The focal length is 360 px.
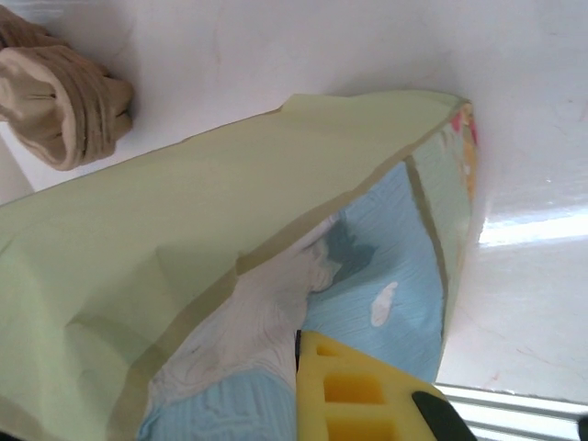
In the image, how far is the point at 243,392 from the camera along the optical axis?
0.06 meters

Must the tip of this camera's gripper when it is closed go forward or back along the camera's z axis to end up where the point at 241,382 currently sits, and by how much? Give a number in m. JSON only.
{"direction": "back", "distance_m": 0.032}

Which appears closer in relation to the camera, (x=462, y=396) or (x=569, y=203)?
(x=569, y=203)

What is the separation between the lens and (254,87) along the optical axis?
1.005ft

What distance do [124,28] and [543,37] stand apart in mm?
357

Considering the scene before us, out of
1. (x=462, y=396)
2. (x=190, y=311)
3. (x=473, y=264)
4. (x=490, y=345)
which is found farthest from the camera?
(x=462, y=396)

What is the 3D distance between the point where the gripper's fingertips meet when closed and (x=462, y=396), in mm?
313

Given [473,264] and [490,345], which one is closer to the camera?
[473,264]

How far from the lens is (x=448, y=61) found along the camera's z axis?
0.725ft

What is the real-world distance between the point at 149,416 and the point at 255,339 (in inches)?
0.95

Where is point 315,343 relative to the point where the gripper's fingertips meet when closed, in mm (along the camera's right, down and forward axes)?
(4, -5, -11)

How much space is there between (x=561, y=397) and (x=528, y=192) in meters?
0.17

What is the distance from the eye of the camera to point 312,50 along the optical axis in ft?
0.87

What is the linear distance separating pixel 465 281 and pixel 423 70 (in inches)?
6.32

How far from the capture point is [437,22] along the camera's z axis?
21.5 centimetres

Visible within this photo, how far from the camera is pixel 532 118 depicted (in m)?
0.21

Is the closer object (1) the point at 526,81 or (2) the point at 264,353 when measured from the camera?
(2) the point at 264,353

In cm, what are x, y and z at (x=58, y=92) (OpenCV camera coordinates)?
(-20.6, -11.3, 31.5)

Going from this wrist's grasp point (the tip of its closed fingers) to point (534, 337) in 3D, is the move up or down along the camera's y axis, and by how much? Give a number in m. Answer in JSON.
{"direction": "down", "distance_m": 0.055}

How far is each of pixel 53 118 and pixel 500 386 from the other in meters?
0.51

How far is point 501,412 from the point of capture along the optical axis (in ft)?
1.04

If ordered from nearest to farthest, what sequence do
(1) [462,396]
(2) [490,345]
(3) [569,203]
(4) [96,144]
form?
1. (3) [569,203]
2. (2) [490,345]
3. (1) [462,396]
4. (4) [96,144]

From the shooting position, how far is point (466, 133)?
21.3 cm

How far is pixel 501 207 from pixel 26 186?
84.1cm

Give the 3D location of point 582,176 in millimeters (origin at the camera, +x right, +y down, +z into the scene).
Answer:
(171, -26, 210)

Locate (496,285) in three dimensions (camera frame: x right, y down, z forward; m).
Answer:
(0.153, 0.048, 0.268)

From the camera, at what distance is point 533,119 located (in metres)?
0.21
